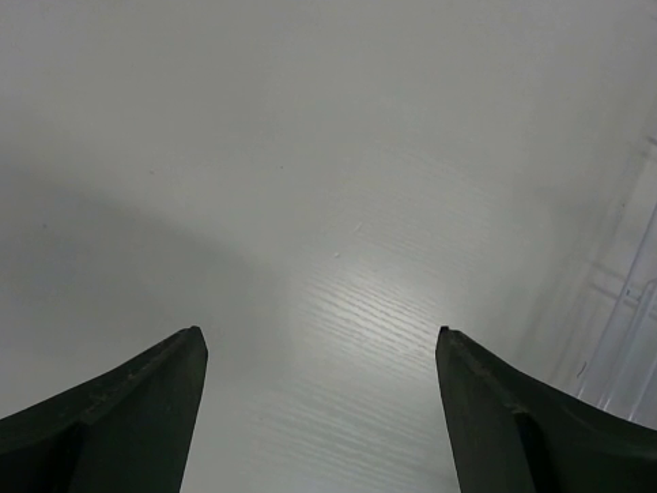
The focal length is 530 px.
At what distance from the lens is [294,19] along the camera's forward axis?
324mm

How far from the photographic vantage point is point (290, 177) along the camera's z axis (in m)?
0.320

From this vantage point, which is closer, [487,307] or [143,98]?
[143,98]

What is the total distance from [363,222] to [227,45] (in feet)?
0.427

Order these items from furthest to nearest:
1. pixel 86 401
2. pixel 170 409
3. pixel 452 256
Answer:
pixel 452 256
pixel 170 409
pixel 86 401

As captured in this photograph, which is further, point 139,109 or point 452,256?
point 452,256

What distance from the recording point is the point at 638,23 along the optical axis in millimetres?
361

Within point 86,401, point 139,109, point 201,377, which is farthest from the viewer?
point 139,109

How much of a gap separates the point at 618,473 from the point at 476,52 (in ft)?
1.084

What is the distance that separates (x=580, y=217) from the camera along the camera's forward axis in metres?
0.349

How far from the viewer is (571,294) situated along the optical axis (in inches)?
13.64

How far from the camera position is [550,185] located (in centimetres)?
34.6

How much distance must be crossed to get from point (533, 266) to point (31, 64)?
320 millimetres

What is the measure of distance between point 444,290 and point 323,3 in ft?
0.621

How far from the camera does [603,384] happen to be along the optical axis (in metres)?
0.348

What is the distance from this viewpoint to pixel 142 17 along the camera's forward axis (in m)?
0.310

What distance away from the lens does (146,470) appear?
0.102 metres

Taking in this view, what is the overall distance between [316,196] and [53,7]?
0.585ft

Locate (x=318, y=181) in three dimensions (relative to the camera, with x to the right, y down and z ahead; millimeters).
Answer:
(-5, -38, 322)

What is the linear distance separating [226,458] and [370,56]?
256mm

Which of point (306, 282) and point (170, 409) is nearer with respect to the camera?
point (170, 409)

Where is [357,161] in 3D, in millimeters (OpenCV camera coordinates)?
(17, -51, 326)

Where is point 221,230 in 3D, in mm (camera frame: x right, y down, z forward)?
(-62, -9, 313)
